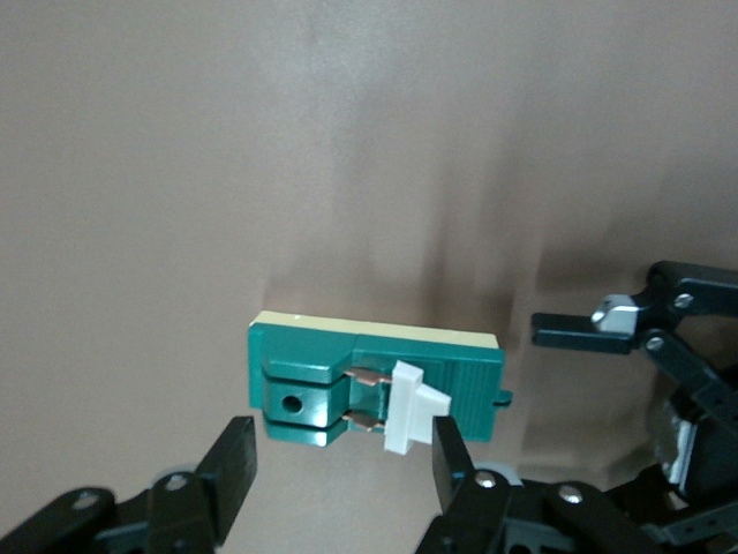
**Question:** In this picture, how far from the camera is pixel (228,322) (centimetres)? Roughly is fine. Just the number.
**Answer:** 23

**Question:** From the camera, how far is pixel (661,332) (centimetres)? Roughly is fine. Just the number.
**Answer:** 16

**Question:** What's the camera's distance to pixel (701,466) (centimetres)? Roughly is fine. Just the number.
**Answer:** 16

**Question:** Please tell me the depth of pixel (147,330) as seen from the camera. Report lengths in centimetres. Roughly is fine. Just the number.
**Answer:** 24

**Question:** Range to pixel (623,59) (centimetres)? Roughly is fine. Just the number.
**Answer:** 18

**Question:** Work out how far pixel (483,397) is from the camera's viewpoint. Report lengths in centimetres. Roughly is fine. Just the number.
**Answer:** 20

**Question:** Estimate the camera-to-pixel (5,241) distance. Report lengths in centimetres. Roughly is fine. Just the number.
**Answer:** 24

